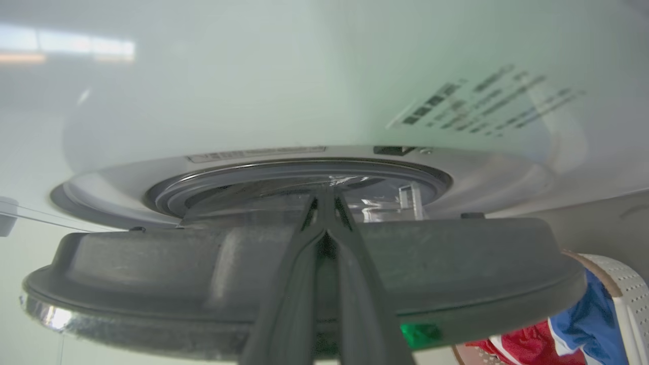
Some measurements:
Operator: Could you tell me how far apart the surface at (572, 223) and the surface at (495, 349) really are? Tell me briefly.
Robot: Straight line: 0.267 m.
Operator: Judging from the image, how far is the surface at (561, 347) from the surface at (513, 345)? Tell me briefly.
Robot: 0.085 m
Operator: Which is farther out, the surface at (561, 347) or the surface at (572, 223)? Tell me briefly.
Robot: I'd go with the surface at (572, 223).
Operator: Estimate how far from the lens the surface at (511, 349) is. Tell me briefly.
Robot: Estimated at 0.406 m.
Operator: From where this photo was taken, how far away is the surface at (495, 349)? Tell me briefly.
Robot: Its depth is about 0.457 m.
